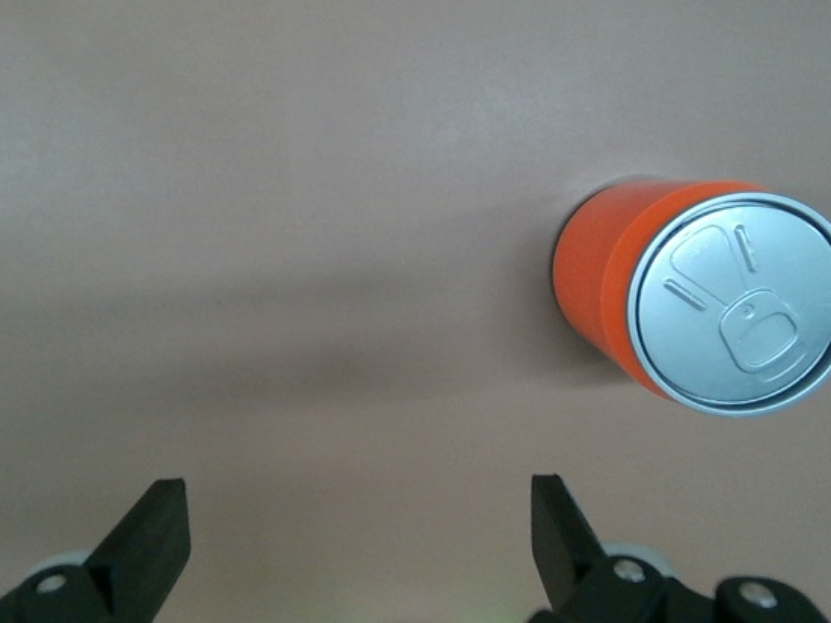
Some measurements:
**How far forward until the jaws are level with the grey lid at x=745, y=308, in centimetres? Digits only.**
25.4

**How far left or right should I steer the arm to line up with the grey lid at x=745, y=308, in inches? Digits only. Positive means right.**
10.4

